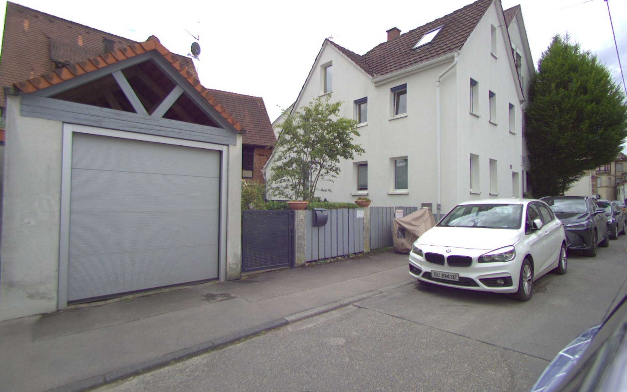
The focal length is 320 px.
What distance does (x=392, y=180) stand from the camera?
1180 centimetres

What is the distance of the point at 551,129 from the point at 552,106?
1218 millimetres

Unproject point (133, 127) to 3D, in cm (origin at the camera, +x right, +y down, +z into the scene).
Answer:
(-277, -98, 510)

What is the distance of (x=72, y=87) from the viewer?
182 inches

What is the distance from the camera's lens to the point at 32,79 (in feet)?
13.7

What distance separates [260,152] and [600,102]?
77.7ft

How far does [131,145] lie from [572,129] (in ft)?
68.1

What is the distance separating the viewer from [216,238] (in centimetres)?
613

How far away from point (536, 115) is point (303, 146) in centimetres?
1585

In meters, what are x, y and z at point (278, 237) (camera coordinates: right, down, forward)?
(-0.67, 0.93, 6.99)

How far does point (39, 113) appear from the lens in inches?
171

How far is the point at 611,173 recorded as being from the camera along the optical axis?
67.9 m

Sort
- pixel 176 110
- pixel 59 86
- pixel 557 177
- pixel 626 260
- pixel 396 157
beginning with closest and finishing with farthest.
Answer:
pixel 59 86 → pixel 176 110 → pixel 626 260 → pixel 396 157 → pixel 557 177

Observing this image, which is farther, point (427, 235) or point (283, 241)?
point (283, 241)

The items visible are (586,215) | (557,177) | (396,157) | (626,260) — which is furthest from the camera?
(557,177)

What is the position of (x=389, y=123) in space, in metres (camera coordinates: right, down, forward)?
(2.91, -2.41, 11.79)

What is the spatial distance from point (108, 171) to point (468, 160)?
9.82 metres

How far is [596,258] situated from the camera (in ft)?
26.4

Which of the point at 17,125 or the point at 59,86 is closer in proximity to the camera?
the point at 17,125

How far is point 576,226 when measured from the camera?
8.48 meters

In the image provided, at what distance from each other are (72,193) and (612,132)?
919 inches

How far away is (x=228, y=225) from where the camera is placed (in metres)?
6.17

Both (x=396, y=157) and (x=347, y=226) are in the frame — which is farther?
(x=396, y=157)
